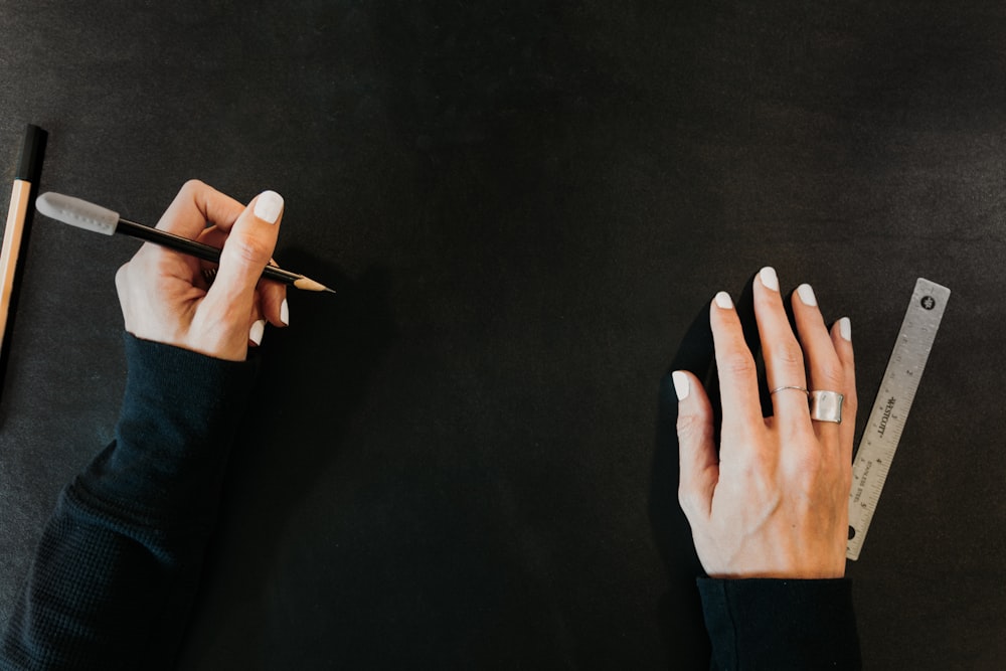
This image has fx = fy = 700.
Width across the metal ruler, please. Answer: Roughly 21 millimetres
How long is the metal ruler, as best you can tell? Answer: Roughly 169 millimetres
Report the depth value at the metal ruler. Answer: Roughly 412 millimetres
